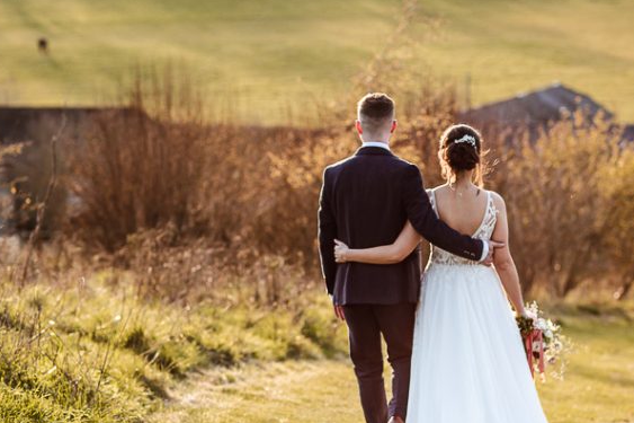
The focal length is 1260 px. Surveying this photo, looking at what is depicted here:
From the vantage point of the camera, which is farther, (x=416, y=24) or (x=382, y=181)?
(x=416, y=24)

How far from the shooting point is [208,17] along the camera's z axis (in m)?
79.8

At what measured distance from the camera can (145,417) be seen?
34.4 ft

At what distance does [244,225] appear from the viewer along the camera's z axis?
23.4 meters

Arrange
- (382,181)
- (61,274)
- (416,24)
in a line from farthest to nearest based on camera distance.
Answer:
(416,24) > (61,274) > (382,181)

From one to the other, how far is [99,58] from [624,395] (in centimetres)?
5856

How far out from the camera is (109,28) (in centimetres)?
7751

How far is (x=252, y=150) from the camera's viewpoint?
26.4 m

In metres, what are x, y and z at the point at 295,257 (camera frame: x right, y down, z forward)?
(-0.42, 0.90, 24.53)

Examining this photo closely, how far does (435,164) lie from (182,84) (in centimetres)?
544

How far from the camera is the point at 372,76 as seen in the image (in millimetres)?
23846

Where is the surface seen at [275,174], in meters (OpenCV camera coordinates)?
(-0.80, -0.72, 24.42)

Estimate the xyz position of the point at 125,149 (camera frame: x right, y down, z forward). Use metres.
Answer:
(-3.60, -1.17, 23.83)

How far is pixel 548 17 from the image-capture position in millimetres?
79248

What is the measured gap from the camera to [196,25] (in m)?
78.2

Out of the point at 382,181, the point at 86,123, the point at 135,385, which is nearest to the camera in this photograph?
the point at 382,181

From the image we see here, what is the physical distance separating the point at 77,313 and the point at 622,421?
5978 mm

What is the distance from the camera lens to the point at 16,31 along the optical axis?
7674 centimetres

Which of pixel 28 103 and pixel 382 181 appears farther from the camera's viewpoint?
pixel 28 103

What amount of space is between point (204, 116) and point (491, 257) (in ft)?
55.6

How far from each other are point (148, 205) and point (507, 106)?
38.8m

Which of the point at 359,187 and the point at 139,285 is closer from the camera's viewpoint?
the point at 359,187

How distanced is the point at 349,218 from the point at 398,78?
49.8 feet
